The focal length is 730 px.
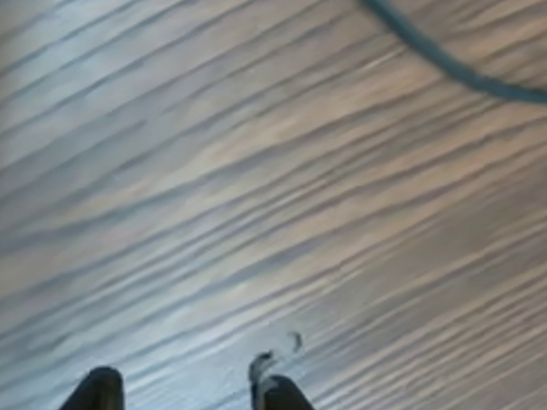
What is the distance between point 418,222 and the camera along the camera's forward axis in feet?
0.755

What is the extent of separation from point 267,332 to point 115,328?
0.046 meters

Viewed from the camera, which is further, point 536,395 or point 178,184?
point 536,395

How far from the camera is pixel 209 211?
20.1cm

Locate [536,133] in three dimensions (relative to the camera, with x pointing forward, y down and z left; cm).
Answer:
(24.1, -2.3, -8.3)

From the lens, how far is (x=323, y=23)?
0.201 m

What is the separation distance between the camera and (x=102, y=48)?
178mm

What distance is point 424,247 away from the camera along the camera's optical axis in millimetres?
234

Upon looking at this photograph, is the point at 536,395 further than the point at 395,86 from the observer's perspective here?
Yes

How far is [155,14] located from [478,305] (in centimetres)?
14.2

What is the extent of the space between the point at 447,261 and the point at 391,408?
0.051 m

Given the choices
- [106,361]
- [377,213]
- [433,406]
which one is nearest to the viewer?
[106,361]

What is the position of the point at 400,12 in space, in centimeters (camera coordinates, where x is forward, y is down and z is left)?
(20.9, -5.5, -3.6)

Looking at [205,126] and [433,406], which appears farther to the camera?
[433,406]

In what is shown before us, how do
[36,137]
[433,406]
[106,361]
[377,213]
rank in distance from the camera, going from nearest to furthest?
[36,137], [106,361], [377,213], [433,406]

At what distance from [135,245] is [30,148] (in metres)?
0.038

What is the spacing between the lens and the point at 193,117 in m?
0.192

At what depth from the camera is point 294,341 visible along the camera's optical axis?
223mm

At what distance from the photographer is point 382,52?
0.691 feet

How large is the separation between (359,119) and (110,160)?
0.240ft

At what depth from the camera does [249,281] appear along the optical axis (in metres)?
0.211

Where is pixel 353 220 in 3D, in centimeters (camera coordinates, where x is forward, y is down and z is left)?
(22.0, 0.4, -2.3)

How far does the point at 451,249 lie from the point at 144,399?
0.346 feet
